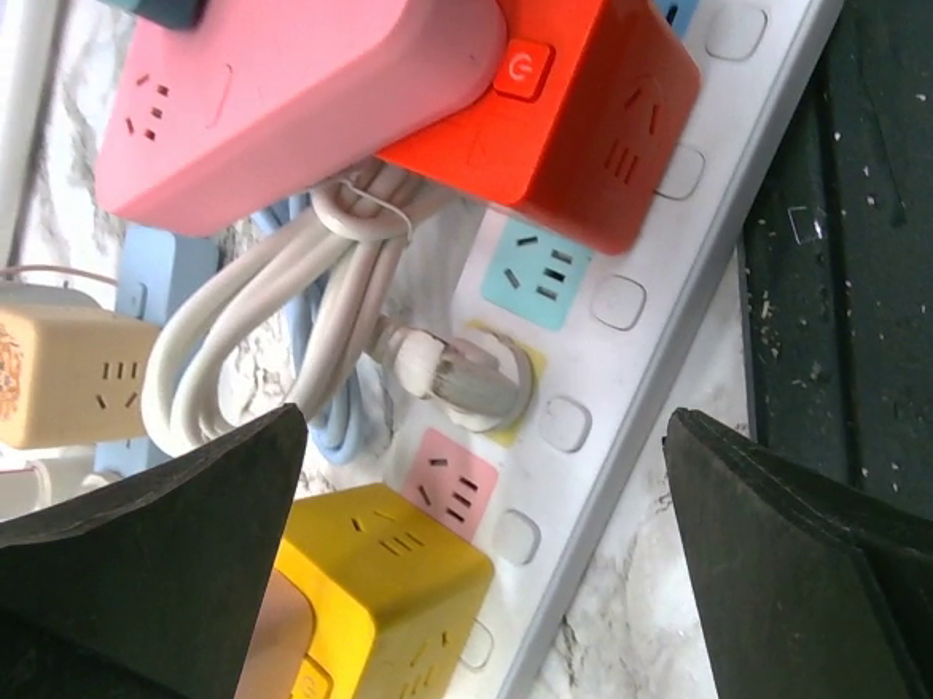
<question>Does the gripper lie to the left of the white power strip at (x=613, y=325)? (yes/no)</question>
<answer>yes</answer>
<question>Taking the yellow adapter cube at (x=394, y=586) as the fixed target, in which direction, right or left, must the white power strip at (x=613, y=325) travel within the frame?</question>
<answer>left</answer>
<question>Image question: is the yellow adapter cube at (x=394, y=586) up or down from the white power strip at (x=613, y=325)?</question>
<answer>down</answer>
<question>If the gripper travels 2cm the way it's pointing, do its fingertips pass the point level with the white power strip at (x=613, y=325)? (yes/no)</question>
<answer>no</answer>
